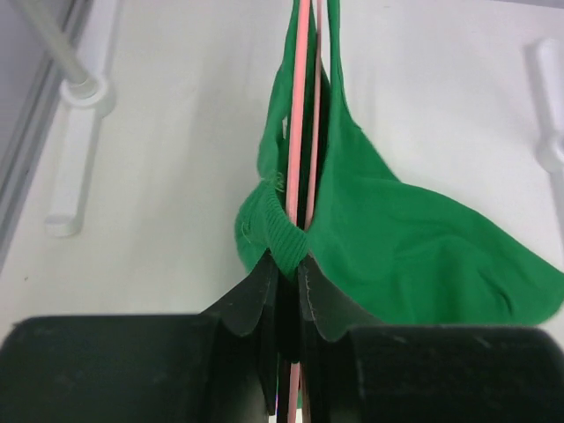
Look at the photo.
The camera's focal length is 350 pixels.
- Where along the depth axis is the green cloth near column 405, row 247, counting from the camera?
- 0.391 m
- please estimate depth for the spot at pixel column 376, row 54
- 0.503 m
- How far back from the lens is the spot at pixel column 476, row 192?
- 0.442 m
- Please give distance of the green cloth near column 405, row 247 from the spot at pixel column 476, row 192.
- 0.138 m
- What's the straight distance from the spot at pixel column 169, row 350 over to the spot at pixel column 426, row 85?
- 0.543 m
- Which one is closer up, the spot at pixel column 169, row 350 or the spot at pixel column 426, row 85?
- the spot at pixel column 169, row 350
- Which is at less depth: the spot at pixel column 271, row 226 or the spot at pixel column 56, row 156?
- the spot at pixel column 271, row 226
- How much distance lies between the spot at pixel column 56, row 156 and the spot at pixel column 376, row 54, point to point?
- 0.453 m
